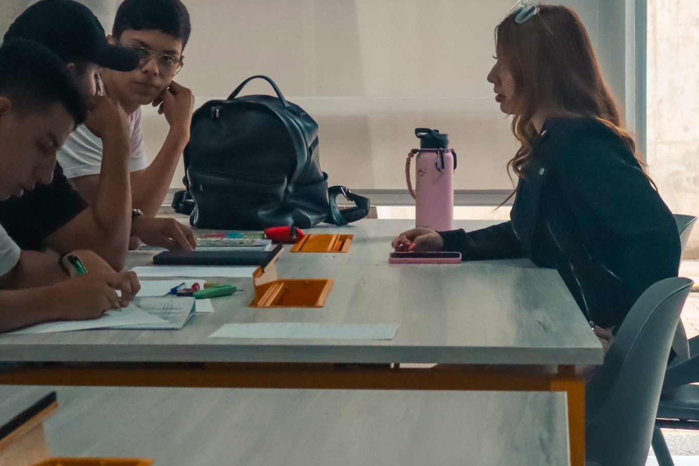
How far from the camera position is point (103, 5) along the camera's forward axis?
3614 mm

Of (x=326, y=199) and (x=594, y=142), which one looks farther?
(x=326, y=199)

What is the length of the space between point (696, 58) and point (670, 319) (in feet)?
19.3

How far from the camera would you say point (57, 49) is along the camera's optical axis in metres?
2.23

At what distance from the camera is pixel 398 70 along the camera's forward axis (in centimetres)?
358

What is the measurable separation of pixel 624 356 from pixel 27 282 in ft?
3.26

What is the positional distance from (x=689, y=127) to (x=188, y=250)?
17.9 ft

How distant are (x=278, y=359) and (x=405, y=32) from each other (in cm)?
224

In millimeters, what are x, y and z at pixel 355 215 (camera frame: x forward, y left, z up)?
(3130, -16, 49)

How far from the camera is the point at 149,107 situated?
3.67m

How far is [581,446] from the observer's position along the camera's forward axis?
1.60 metres

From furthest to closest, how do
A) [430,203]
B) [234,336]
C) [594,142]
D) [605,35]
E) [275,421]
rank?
[605,35] → [430,203] → [594,142] → [234,336] → [275,421]

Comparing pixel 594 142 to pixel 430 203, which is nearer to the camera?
pixel 594 142

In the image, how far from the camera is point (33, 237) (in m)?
2.25

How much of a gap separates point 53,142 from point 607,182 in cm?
104

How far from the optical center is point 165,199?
3366 mm

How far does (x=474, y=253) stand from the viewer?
240 cm

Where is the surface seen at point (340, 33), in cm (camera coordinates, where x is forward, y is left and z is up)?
(359, 3, 63)

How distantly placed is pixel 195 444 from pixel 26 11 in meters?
1.50

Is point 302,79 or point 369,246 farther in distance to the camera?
point 302,79

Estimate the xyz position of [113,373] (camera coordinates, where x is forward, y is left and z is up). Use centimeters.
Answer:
(159, 33, -20)

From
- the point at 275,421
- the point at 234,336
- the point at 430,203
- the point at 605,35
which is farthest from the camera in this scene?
the point at 605,35

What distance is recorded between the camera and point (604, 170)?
2.18 metres
